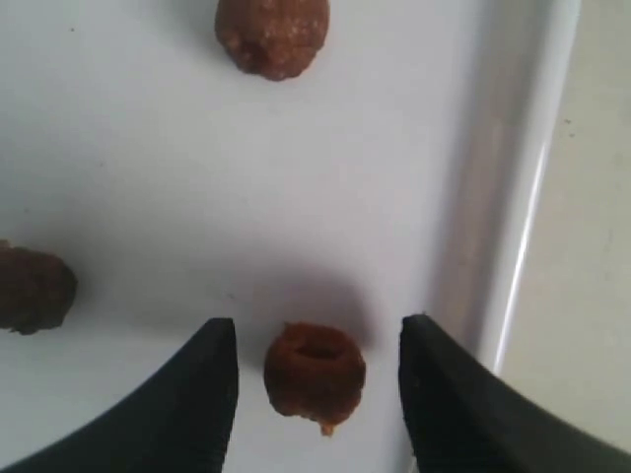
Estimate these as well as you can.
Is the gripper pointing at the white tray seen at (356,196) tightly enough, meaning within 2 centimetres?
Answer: Nope.
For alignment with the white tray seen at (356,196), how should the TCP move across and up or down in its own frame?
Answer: Right: 0.010 metres, then up: 0.033 metres.
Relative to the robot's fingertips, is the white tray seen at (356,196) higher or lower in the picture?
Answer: Higher.
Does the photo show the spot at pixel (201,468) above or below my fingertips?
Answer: Below.
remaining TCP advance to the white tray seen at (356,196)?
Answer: 0.024 metres.
